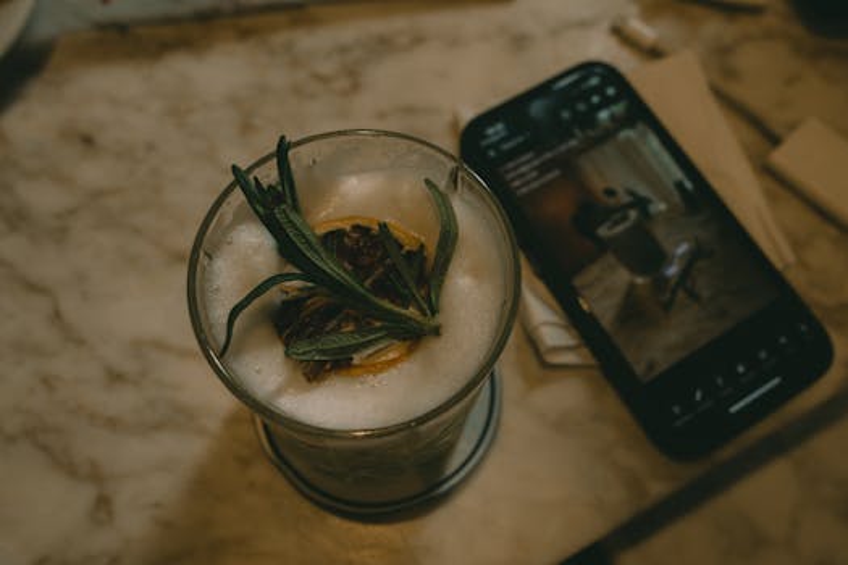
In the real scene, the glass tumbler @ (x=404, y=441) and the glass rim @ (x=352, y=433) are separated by 1 inch, point to point.
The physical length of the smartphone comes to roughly 5 inches.
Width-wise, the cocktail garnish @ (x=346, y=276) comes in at 2 inches.
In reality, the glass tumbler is 3 inches wide.
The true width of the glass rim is 3 inches.
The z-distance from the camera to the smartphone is 14 inches.
